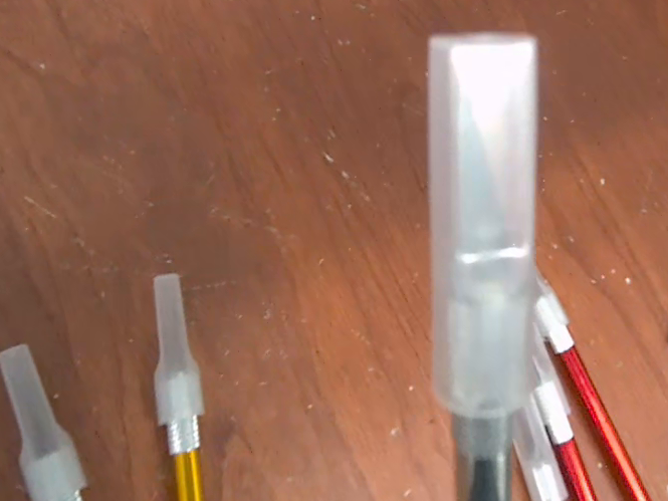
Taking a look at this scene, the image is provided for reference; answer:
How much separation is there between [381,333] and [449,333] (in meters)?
0.16

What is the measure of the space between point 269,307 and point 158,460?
0.166ft

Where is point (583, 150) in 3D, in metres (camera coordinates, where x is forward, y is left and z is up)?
(0.278, -0.109, 0.040)

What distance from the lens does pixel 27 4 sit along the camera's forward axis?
0.804ft

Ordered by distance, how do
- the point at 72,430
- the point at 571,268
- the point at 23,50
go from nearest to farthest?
the point at 72,430, the point at 23,50, the point at 571,268

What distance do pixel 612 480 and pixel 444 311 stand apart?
202mm

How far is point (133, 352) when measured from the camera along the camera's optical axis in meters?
0.23

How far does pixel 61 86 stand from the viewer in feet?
0.79

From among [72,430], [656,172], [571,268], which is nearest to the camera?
[72,430]

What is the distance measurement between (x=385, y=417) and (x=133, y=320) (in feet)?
0.27

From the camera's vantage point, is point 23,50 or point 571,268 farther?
point 571,268

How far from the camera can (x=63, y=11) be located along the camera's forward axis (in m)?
0.25

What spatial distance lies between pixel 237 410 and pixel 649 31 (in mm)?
244

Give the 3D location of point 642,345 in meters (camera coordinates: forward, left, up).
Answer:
(0.261, -0.126, -0.037)

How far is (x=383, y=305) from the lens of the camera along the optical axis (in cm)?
24.4

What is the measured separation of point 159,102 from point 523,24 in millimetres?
155

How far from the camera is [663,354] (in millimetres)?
262

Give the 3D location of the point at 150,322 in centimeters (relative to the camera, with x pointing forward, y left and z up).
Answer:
(22.9, 5.2, -1.9)

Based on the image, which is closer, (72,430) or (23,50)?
(72,430)

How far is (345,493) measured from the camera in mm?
228

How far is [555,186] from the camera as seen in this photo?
10.64 inches

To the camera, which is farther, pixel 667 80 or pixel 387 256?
pixel 667 80

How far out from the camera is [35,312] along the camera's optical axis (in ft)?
0.74
